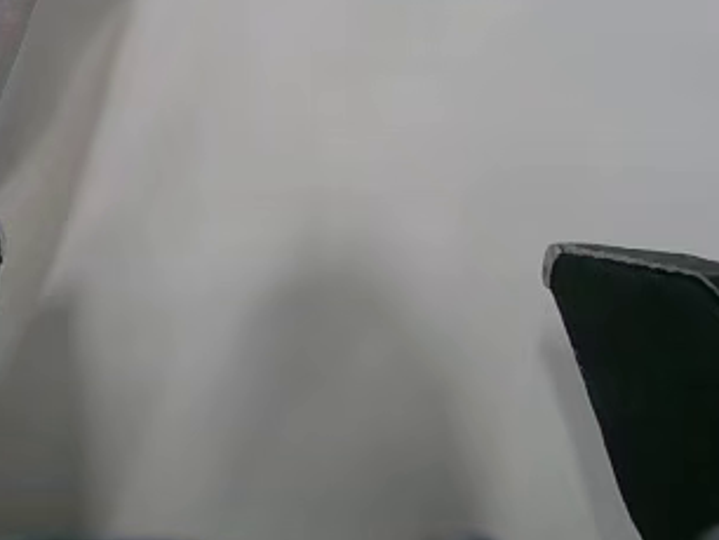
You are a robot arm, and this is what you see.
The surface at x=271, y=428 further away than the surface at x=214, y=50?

No.

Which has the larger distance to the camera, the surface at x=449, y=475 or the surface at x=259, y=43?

The surface at x=259, y=43.

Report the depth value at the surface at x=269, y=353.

Roughly 11.8 cm.

